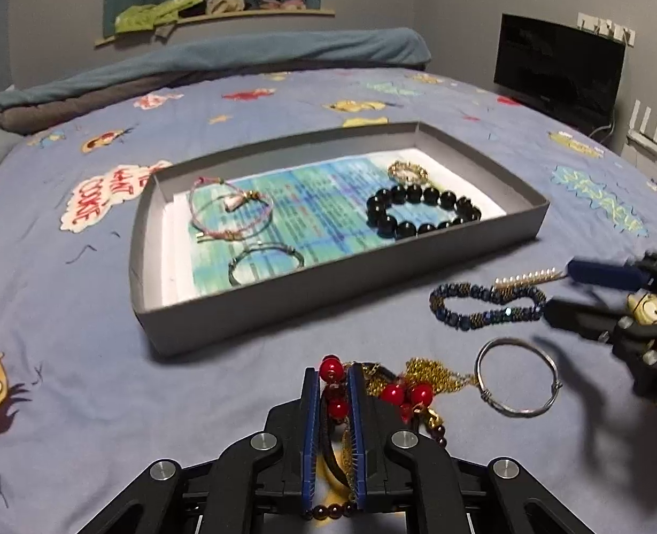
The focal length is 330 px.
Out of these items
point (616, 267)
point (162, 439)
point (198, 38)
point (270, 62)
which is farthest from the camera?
point (198, 38)

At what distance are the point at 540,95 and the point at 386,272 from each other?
5.407 feet

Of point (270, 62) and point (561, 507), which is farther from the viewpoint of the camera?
point (270, 62)

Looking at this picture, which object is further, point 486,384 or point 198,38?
point 198,38

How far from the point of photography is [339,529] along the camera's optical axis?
0.094 meters

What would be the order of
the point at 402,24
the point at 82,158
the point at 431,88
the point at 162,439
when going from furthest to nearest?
the point at 402,24, the point at 431,88, the point at 82,158, the point at 162,439

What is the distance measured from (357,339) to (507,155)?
1.222 feet

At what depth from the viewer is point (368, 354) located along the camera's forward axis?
156mm

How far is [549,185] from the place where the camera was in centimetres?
31.8

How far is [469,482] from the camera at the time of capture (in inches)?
2.41

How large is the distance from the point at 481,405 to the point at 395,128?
302mm

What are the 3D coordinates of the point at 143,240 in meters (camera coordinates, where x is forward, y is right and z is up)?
(0.203, -0.128, 0.021)

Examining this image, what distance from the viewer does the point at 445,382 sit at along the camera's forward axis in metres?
0.141

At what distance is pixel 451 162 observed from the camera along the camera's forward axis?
315 mm

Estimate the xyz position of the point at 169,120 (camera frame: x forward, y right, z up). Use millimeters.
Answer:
(547, -310, 293)

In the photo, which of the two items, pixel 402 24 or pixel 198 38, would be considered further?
pixel 402 24

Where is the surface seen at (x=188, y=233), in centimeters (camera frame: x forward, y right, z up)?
(24.2, -10.9, 2.8)

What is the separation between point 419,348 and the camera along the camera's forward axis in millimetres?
158

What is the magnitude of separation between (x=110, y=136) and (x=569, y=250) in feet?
2.405

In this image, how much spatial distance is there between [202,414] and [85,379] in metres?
0.079

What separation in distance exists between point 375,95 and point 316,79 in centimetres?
26.7

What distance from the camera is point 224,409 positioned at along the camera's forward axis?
134 millimetres

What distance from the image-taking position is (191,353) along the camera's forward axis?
0.157 meters
